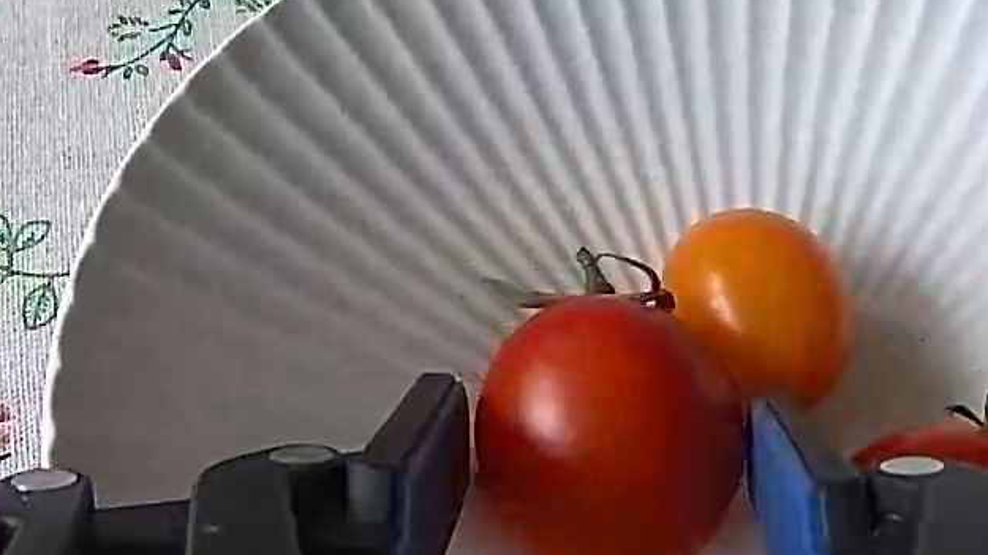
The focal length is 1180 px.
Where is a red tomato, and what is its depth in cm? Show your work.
Position in the image: (609, 437)
Edges: (512, 334), (701, 547)
Span in the image = √((701 - 512)² + (547 - 334)²) = 285 px
Actual span ≈ 3.8 cm
Distance = focal length × actual span / span in the image = 1180 × 3.8 / 285 = 15.7 cm
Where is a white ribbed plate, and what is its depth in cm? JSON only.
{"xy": [530, 79], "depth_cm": 20.5}
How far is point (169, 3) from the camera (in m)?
0.242
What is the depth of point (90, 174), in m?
0.210
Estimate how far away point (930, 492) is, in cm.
10.0
